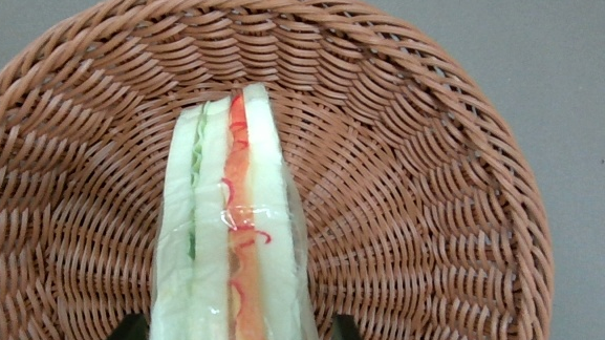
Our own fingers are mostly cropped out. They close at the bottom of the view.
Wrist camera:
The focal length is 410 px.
(1) Must the end effector translate rightward to align with the basket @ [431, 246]?
Solution: Yes.
(2) Along the line the hand is pointing, how far ahead of the fingertips does the basket lie? Give it in centimetres. A rough figure will do.
Solution: 7
